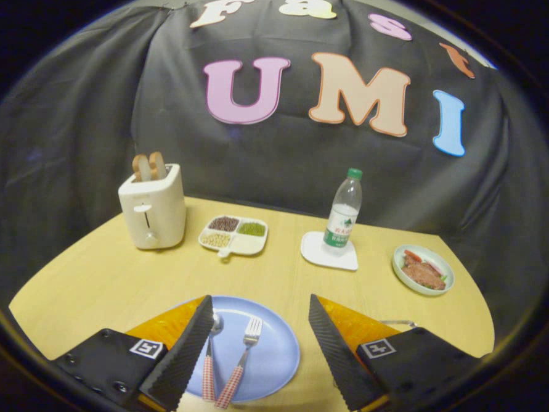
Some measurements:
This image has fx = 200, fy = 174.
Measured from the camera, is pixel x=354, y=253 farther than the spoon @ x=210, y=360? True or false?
True
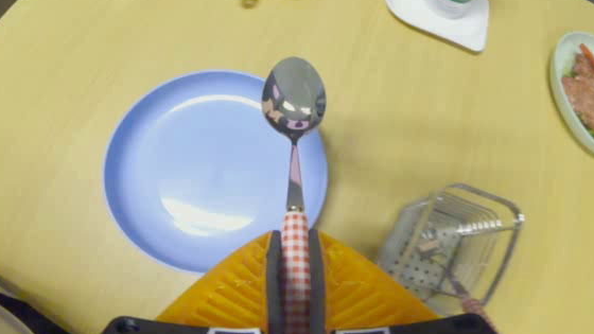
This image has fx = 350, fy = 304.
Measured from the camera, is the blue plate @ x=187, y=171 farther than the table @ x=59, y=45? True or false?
False
